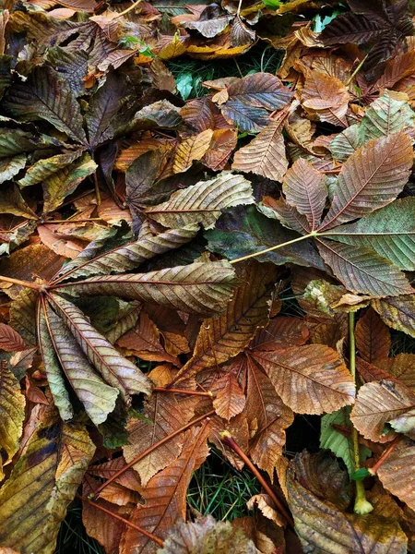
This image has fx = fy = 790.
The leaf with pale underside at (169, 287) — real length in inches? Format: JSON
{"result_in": 5.4}
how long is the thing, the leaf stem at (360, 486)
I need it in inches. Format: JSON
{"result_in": 5.8}
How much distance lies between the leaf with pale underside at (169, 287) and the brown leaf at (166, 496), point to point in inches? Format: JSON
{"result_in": 6.2}
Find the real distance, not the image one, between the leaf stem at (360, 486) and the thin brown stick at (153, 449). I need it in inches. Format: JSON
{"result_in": 6.3}
